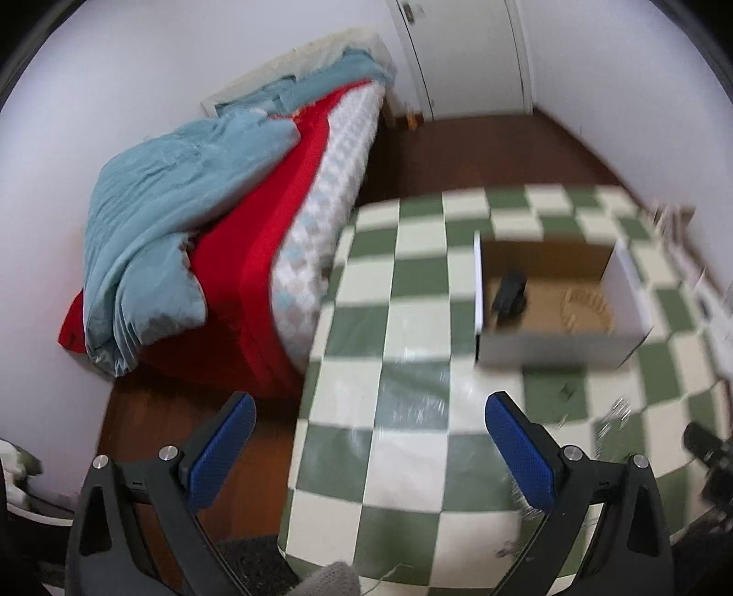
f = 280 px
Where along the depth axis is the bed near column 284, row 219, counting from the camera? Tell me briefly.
Looks like 48.2 centimeters.
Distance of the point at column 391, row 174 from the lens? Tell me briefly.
The depth is 141.8 centimeters.
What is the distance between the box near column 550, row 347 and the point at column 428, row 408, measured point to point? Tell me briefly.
Somewhere around 13.1 centimeters.
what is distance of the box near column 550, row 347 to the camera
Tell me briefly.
The depth is 21.3 centimeters.
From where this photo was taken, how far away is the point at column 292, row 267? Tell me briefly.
I'd say 43.0 centimeters.
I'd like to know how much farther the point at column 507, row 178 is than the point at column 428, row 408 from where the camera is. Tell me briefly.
87.0 centimeters farther.
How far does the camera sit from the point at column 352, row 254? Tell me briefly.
Maybe 42.7 centimeters.
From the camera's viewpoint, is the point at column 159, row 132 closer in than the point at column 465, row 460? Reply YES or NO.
NO
